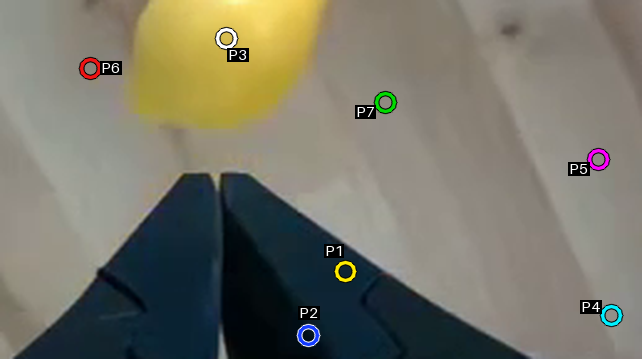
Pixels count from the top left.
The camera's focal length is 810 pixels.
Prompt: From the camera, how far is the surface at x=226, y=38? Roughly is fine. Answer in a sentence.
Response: That's 196 mm.

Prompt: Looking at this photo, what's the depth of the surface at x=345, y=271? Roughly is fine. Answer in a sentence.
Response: Its depth is about 80 mm.

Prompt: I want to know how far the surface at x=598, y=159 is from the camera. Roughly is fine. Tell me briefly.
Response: 260 mm, roughly.

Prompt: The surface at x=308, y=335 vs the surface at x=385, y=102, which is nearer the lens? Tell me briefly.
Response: The surface at x=308, y=335, I think.

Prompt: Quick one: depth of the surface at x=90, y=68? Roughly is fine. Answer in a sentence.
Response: Its depth is about 232 mm.

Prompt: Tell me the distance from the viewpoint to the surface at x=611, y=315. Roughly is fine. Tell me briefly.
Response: 281 mm from the camera.

